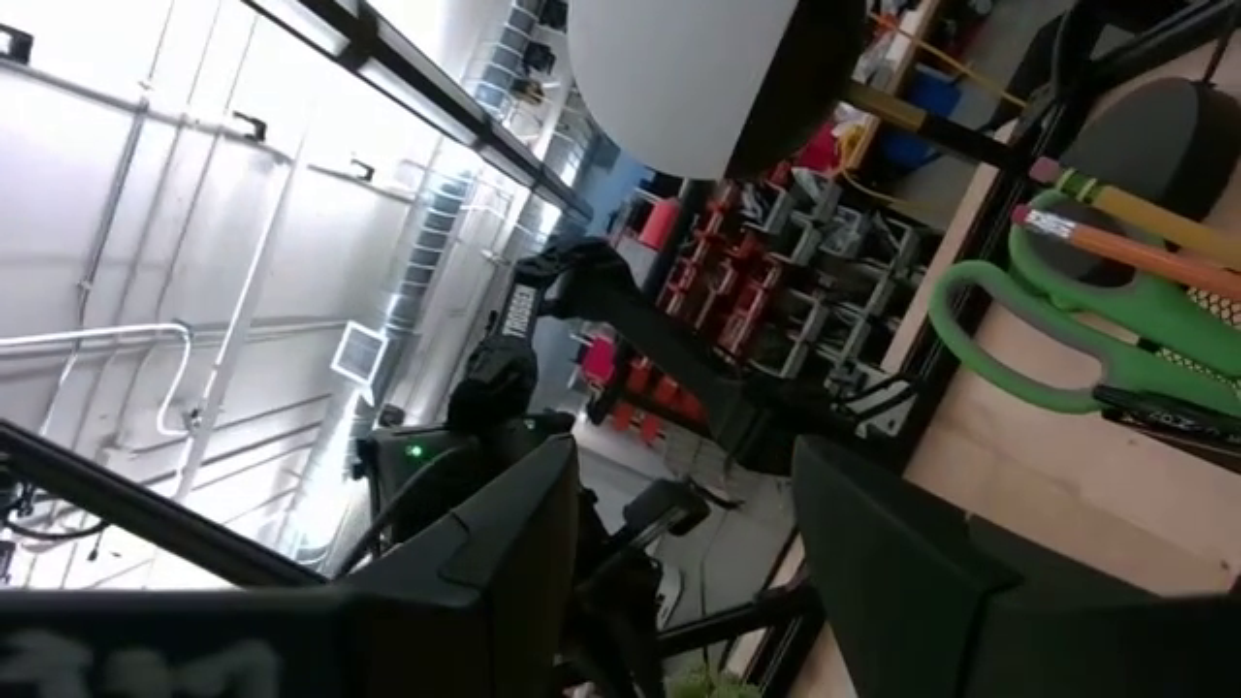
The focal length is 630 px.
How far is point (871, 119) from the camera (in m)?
2.068
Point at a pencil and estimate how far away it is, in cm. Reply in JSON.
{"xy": [1183, 231], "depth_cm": 17.5}
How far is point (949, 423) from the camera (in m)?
0.518
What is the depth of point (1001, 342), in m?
0.493
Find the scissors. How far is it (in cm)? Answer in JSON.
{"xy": [1040, 293], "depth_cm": 22.4}
